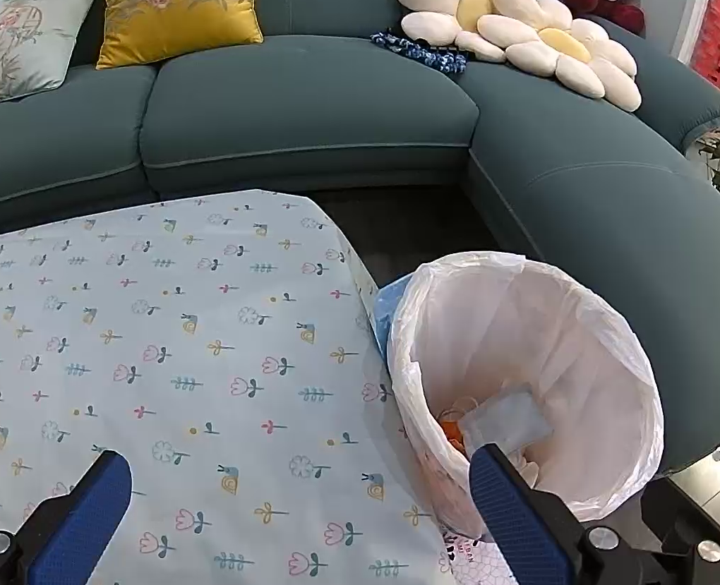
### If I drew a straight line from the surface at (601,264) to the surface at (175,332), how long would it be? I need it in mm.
577 mm

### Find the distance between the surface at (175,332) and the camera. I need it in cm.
33.0 cm

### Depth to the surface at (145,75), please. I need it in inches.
33.3 in

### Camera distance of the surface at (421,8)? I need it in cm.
109.9 cm

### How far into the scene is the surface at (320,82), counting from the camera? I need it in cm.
81.0 cm

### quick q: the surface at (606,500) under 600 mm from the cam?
yes

